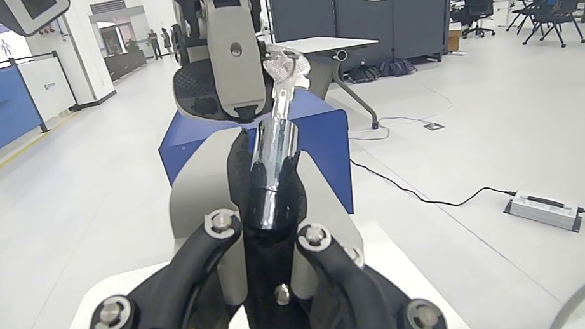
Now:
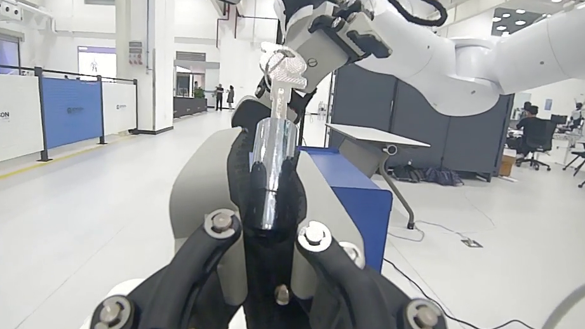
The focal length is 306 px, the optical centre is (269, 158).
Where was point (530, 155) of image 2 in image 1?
[474, 24]
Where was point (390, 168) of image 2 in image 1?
[345, 73]
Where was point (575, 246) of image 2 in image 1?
[527, 103]
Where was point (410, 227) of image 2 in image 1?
[375, 126]
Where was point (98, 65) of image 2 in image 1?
[9, 46]
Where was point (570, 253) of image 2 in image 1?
[523, 111]
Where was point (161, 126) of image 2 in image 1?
[102, 93]
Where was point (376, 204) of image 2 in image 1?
[335, 126]
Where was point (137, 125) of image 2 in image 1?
[76, 100]
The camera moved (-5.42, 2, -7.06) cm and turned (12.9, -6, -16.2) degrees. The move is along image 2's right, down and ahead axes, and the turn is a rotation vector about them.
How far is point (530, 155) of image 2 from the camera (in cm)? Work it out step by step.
In image 1: (474, 24)
Lens distortion: too large to triangulate
Depth ≈ 586.3 cm
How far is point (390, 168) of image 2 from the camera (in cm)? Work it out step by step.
In image 1: (345, 73)
Lens distortion: small
With the camera's turn undone = (345, 73) rotated by (-12.9, 6, 16.2) degrees = (389, 170)
Shift in y = 170 - 168 = 2 px, too small to triangulate
Depth ≈ 442.9 cm
